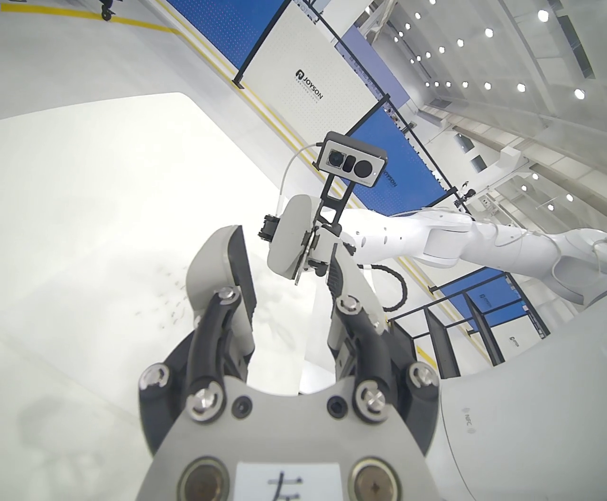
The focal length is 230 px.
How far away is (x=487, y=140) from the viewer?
5231mm

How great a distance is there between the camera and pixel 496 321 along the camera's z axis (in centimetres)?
375.8

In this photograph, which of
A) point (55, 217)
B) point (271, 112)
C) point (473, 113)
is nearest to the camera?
point (55, 217)

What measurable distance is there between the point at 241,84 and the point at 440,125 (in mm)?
5522

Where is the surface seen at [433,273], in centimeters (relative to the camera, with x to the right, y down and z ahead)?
(253.1, 41.7, 411.6)

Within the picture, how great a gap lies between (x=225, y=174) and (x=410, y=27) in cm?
795.8

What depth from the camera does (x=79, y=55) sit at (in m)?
1.290

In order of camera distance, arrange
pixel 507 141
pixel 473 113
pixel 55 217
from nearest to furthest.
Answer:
pixel 55 217 → pixel 507 141 → pixel 473 113

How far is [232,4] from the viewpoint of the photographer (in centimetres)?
230.3

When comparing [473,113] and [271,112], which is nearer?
[271,112]

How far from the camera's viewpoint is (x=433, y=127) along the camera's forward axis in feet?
19.132

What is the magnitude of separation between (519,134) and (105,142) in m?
7.488

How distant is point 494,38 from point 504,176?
9.104ft

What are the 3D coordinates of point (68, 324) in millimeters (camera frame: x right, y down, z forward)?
(-241, 78, 225)

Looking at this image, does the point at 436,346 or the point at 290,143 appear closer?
the point at 436,346

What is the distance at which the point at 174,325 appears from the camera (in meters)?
0.302

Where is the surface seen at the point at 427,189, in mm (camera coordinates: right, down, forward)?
(1810, -848, 3067)

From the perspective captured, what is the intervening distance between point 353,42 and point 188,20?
343.3 cm

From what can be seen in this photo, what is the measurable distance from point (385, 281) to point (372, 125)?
6.443 ft

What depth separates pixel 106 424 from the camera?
210 mm

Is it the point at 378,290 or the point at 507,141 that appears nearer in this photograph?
the point at 378,290

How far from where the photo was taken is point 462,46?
4.756 m

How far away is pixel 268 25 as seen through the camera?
93.32 inches
